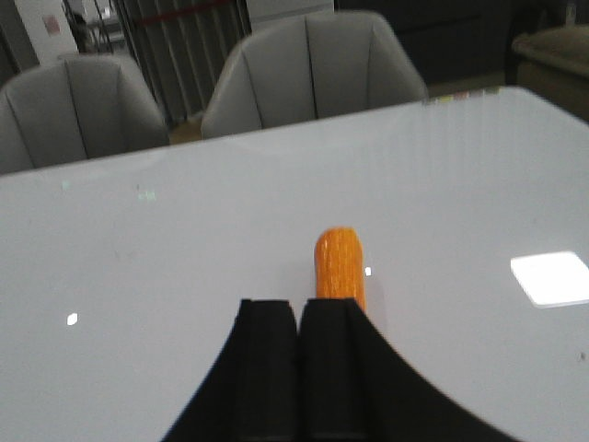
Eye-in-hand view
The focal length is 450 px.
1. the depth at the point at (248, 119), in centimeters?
100.8 cm.
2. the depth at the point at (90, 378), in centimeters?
37.0 cm.
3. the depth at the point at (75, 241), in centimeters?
60.5 cm.
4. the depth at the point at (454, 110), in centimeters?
79.5 cm.
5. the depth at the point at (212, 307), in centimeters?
42.7 cm.
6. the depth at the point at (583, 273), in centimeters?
37.8 cm.
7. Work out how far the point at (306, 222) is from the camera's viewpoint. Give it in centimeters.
53.9 cm.
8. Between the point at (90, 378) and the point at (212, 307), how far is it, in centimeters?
11.4 cm.
